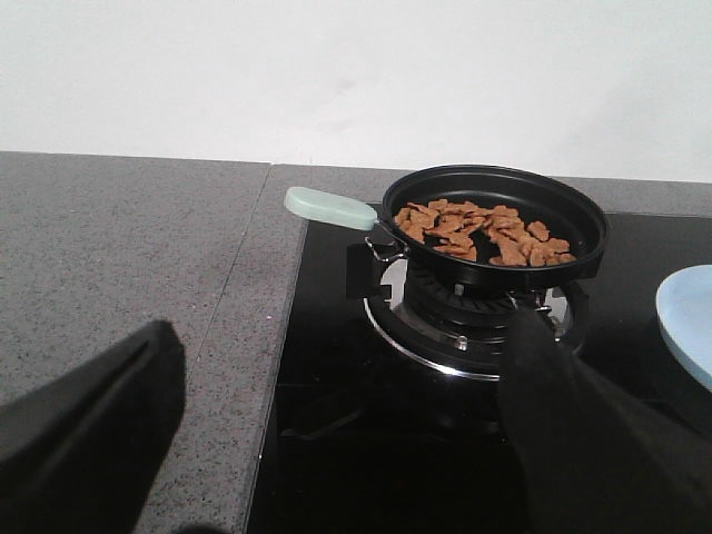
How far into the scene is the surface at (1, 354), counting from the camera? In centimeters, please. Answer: 39.2
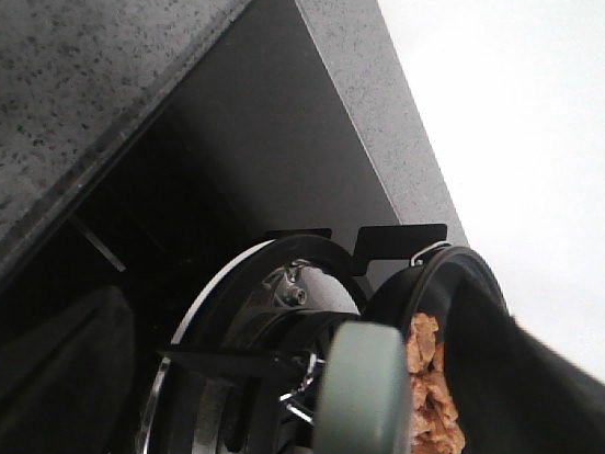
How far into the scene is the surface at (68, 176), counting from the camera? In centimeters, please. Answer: 17.7
